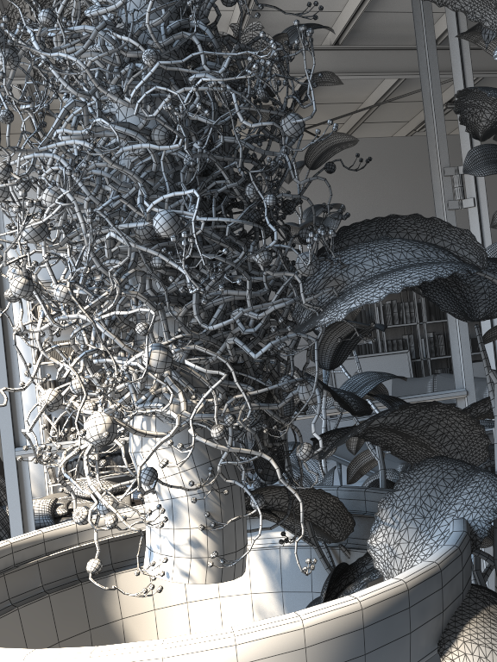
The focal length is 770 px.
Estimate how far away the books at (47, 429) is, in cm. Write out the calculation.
Edges: (46, 413), (45, 442)
Real size ≈ 30.6 cm
Apparent size = √((46 - 45)² + (442 - 413)²) = 29 px
Distance from the camera = focal length × real size / apparent size = 770 × 30.6 / 29 = 812.5 cm
